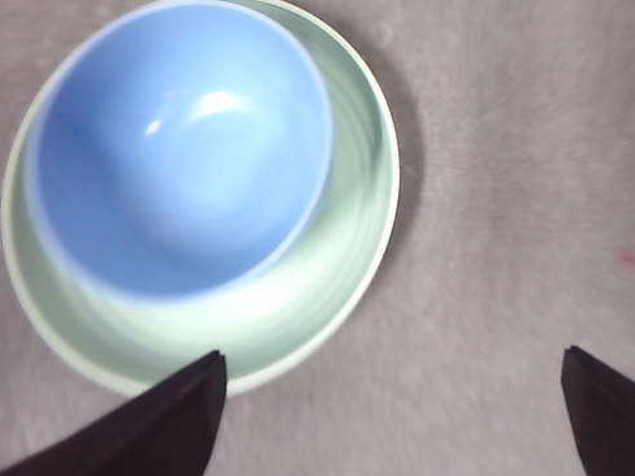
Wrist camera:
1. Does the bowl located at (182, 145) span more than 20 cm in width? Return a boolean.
false
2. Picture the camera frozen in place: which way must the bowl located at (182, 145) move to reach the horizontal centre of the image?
right
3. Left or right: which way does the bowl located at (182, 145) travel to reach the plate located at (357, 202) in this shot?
right
